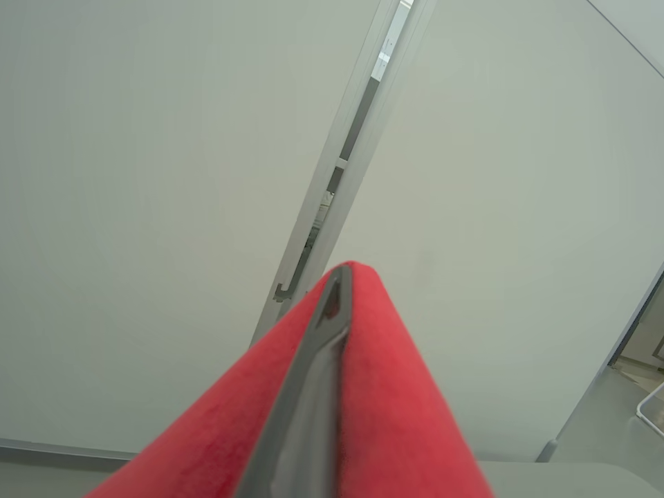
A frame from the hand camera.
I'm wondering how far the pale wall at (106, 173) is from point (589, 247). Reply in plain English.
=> Close to 1.045 m.
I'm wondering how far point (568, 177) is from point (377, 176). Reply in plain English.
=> Close to 0.467 m.
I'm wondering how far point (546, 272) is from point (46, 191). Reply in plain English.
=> Close to 1.008 m.
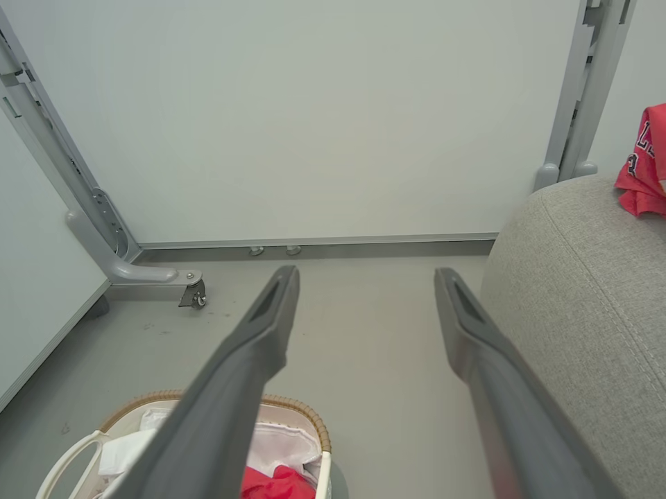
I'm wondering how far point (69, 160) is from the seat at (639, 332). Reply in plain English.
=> Close to 0.927 m.
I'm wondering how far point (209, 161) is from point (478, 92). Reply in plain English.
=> Close to 0.530 m.
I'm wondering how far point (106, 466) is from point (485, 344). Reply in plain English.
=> Close to 0.498 m.
